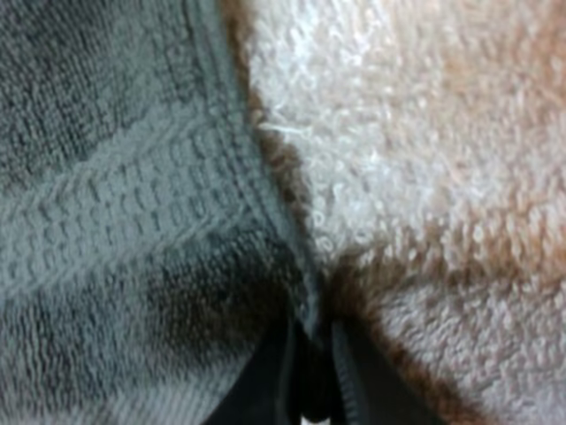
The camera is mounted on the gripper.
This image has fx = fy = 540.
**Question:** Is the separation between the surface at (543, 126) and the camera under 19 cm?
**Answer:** Yep.

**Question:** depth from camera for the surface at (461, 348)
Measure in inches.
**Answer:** 4.0 in.

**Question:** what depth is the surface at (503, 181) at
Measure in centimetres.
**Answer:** 9.1 cm.

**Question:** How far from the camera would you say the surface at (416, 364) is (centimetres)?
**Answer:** 10.6 cm.

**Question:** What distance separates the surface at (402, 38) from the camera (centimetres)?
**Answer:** 9.0 cm.

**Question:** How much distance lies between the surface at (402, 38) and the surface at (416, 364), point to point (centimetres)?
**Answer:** 6.1 cm.

